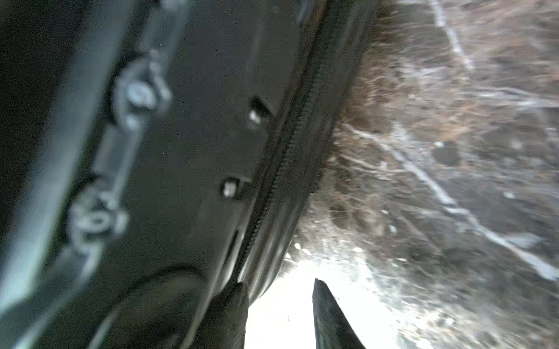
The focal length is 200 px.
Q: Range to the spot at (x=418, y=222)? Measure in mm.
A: 138
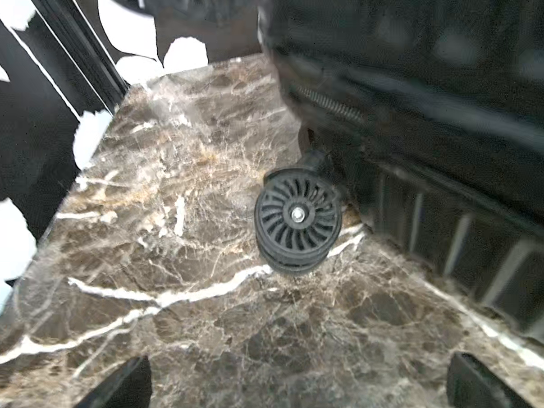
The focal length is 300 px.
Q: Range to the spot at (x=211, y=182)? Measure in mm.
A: 277
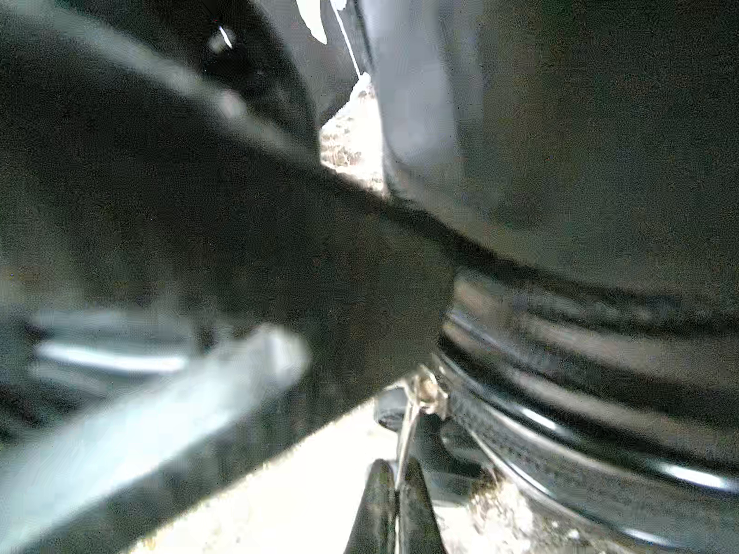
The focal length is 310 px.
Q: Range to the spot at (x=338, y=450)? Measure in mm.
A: 198
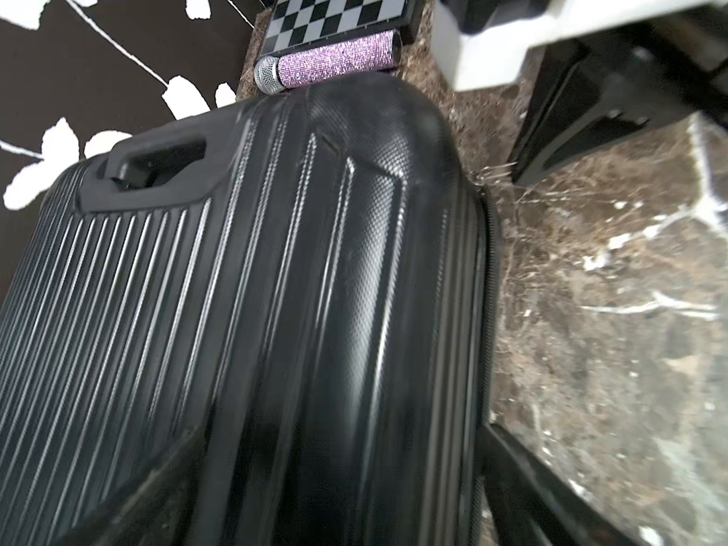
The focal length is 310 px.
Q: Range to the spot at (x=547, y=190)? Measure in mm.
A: 287
